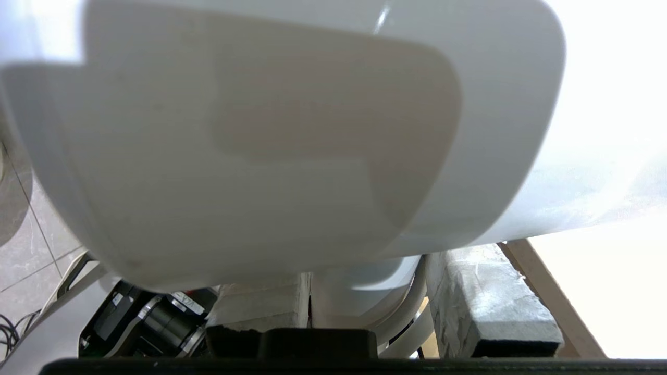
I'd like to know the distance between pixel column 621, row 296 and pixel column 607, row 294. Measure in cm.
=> roughly 1.1 cm
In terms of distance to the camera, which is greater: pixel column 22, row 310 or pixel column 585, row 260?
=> pixel column 22, row 310
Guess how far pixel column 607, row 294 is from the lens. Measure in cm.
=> I'd estimate 21.8 cm.
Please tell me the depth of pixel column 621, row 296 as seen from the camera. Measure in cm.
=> I'd say 21.9 cm.
